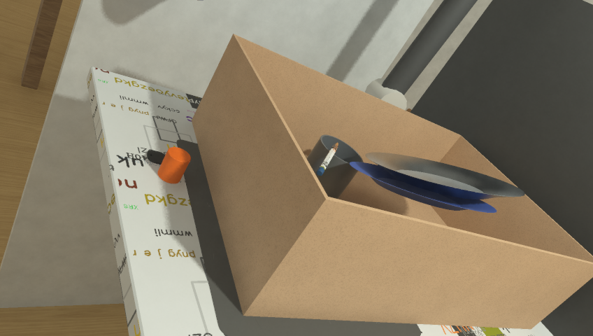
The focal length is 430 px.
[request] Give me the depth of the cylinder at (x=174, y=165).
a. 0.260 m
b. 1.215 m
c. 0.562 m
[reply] c
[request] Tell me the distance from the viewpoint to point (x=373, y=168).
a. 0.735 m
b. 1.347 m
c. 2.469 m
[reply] a
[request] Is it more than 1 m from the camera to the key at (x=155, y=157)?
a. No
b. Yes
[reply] a
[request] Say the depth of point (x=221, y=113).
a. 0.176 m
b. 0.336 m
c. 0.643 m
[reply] c
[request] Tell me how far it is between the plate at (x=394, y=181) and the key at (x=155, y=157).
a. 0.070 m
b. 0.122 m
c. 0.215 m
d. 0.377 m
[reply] d
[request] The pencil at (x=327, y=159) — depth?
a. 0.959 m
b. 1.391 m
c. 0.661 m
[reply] c
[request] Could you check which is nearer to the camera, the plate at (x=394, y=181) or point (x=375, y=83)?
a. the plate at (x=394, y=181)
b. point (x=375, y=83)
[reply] a
